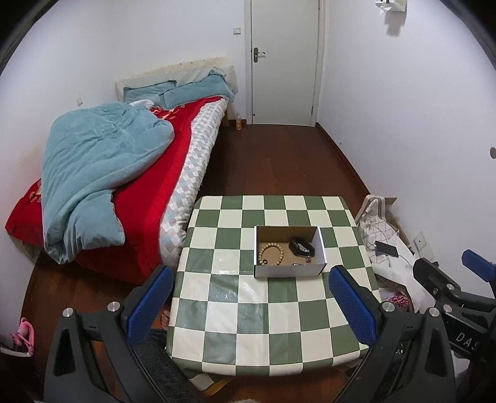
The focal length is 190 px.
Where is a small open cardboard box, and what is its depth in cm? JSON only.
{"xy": [290, 259], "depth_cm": 52.3}
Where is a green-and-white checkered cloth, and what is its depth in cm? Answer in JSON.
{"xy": [236, 304], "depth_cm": 43.3}
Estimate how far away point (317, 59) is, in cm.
166.4
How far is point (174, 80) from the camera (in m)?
1.770
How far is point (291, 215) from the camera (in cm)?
64.1
